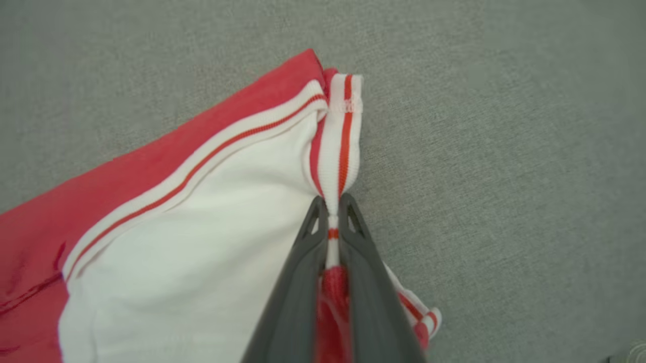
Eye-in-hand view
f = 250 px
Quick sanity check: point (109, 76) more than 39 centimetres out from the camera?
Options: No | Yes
No
